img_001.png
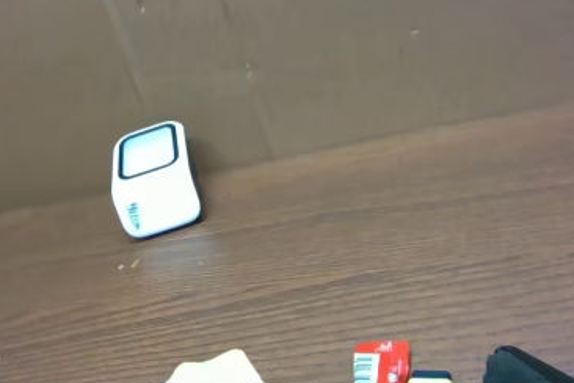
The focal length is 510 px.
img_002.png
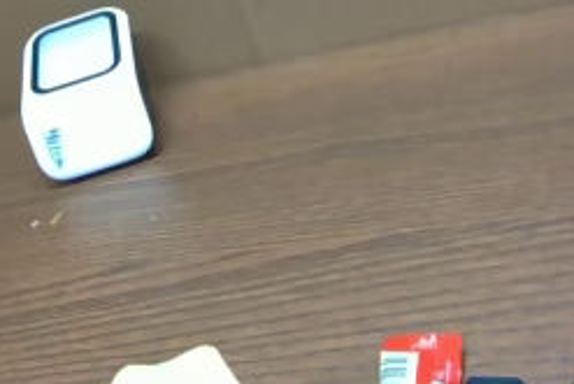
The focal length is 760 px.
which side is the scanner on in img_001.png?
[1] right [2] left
2
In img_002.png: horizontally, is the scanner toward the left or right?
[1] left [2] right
1
